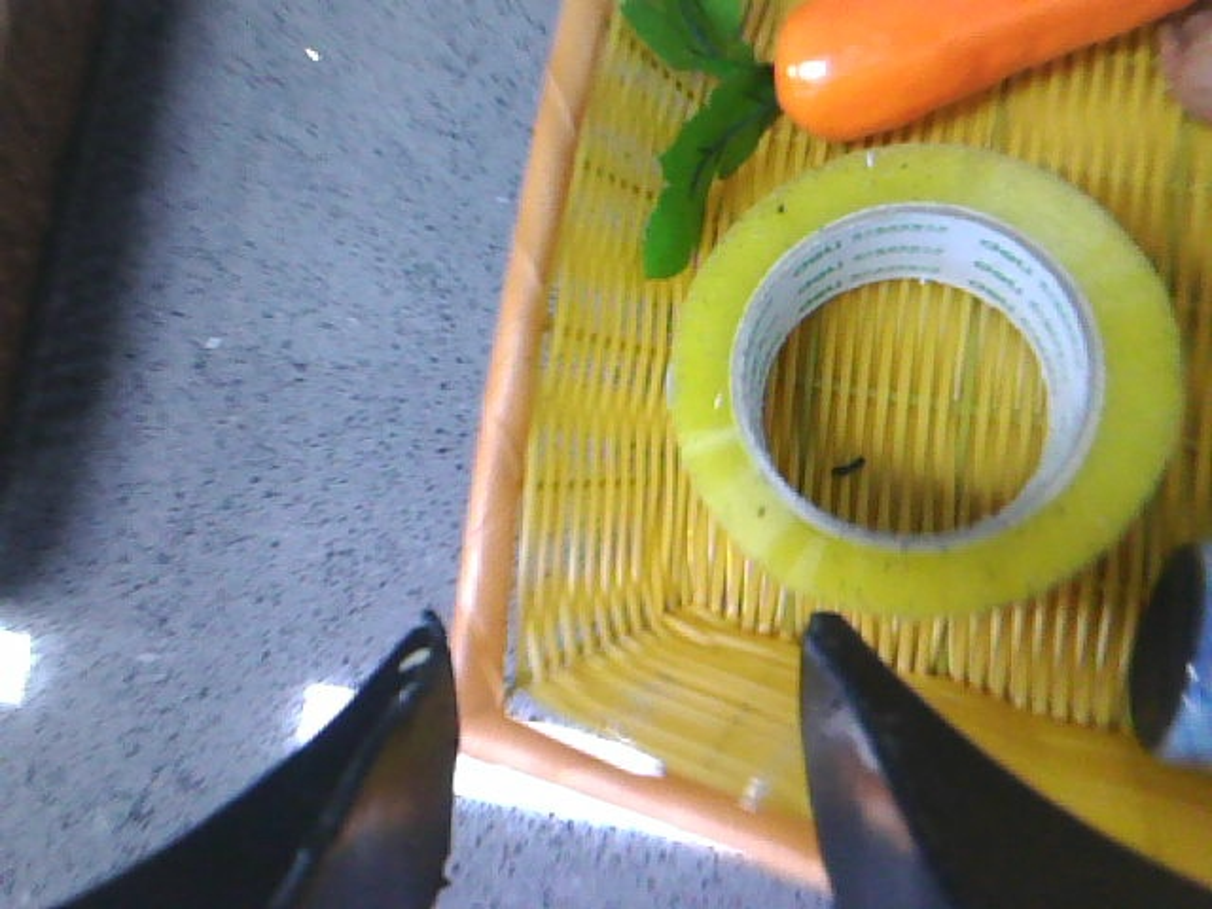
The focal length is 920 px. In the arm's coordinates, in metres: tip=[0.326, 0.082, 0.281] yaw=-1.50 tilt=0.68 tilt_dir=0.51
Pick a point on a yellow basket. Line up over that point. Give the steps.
Yellow basket: pixel (658, 639)
Spot straight below the gripper: (798, 670)
Gap right in the image ≈ -0.033 m
Gap up in the image ≈ 0.008 m
Image right, in the arm's axes = (cos(yaw), sin(yaw)) = (cos(-1.50), sin(-1.50)) = (0.071, -0.997)
Image up, in the arm's axes = (-sin(yaw), cos(yaw)) = (0.997, 0.071)
Move = gap right * image right + gap up * image up = -0.033 * (0.071, -0.997) + 0.008 * (0.997, 0.071) = (0.006, 0.033) m
Target = tip + move = (0.326, 0.082) + (0.006, 0.033) = (0.332, 0.115) m
Distance to move = sqrt(0.006^2 + 0.033^2) = 0.034 m
Lined up to begin with (within 0.02 m)? 0.034 >= 0.02, so no
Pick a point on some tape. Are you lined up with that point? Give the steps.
Tape: pixel (970, 218)
Spot straight below the gripper: (798, 670)
Gap right in the image ≈ 0.055 m
Gap up in the image ≈ 0.103 m
Image right, in the arm's axes = (cos(yaw), sin(yaw)) = (cos(-1.50), sin(-1.50)) = (0.071, -0.997)
Image up, in the arm's axes = (-sin(yaw), cos(yaw)) = (0.997, 0.071)
Move = gap right * image right + gap up * image up = 0.055 * (0.071, -0.997) + 0.103 * (0.997, 0.071) = (0.107, -0.048) m
Target = tip + move = (0.326, 0.082) + (0.107, -0.048) = (0.433, 0.034) m
Distance to move = sqrt(0.107^2 + (-0.048)^2) = 0.117 m
Lined up (within 0.02 m)? 0.117 >= 0.02, so no
